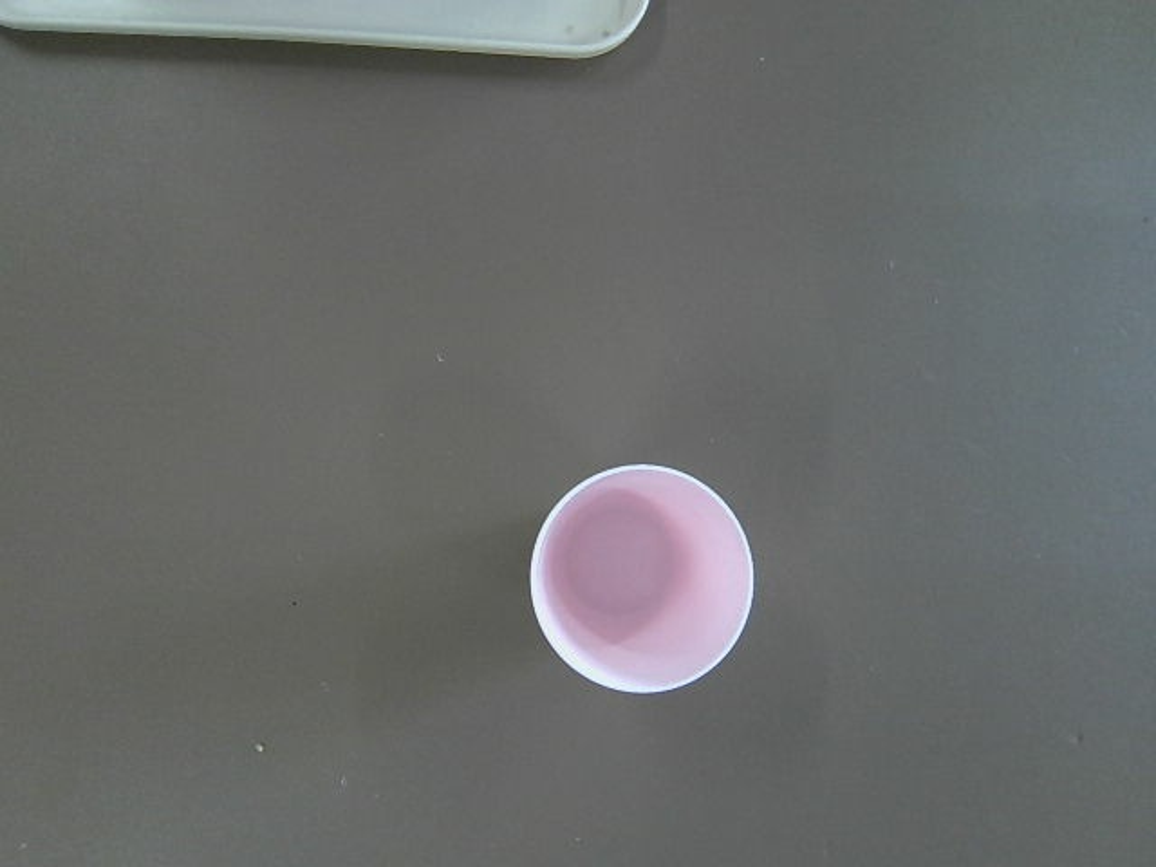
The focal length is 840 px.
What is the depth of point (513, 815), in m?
0.355
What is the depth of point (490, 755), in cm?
35.5
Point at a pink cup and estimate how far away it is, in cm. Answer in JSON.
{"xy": [640, 568], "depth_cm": 36.5}
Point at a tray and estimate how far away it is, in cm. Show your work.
Pixel: (548, 27)
Opposite edges: (42, 28), (633, 28)
Size in the image = 633 - 42 = 591 px
True size: about 25.6 cm
Distance = focal length * true size / size in the image = 840 * 25.6 / 591 = 36.4 cm
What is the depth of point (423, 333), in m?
0.366
